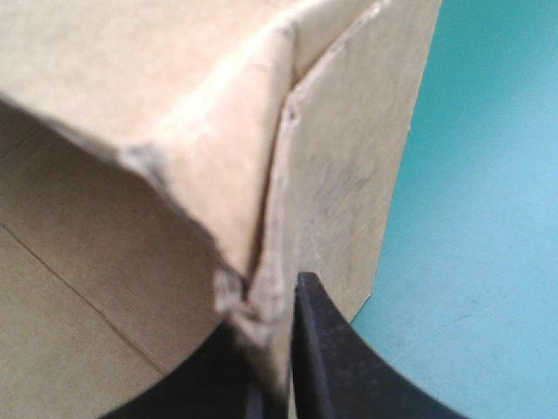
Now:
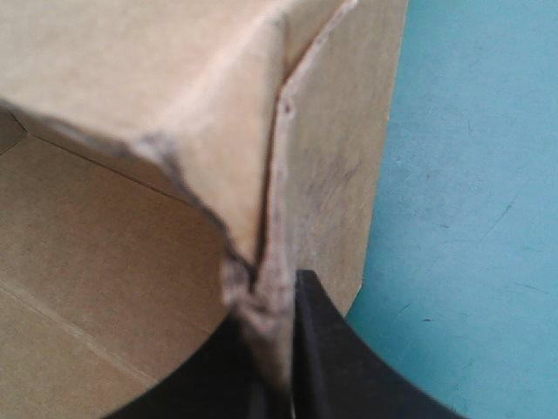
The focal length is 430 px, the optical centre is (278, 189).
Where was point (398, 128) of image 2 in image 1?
hidden
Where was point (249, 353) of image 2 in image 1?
on the gripper
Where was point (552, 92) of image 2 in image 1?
[533, 396]
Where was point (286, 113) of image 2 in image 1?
moved
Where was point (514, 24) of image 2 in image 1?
[505, 292]
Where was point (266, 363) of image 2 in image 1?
on the gripper
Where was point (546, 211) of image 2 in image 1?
out of view
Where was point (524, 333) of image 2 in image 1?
out of view
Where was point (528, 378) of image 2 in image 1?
out of view
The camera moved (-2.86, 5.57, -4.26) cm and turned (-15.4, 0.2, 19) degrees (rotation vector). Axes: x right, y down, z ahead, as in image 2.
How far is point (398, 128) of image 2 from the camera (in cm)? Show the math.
Match in image 1: hidden, so can't triangulate
Depth ~ 28.4 cm
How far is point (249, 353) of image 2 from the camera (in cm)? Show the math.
Match in image 1: it moves with the camera, so can't triangulate
Depth ~ 7.8 cm
